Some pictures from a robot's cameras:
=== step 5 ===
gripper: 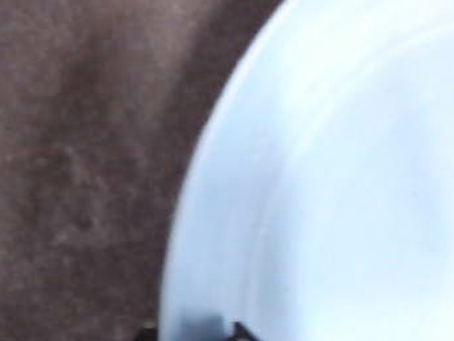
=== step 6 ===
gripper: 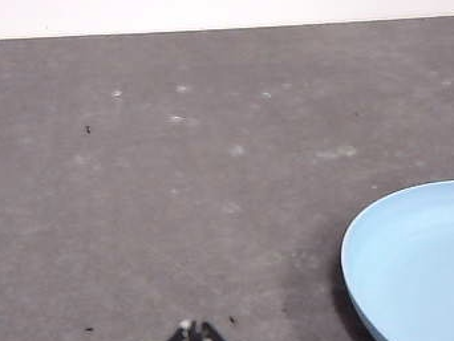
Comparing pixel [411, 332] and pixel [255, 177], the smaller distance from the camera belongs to pixel [411, 332].
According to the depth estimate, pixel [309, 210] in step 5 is 14.6 cm from the camera.
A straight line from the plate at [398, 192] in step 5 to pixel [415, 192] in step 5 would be 0.5 cm long.
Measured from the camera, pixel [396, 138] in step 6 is 50.9 cm away.
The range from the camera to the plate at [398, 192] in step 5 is 15.3 cm.
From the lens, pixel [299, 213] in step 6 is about 40.4 cm away.
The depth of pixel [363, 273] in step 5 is 14.9 cm.
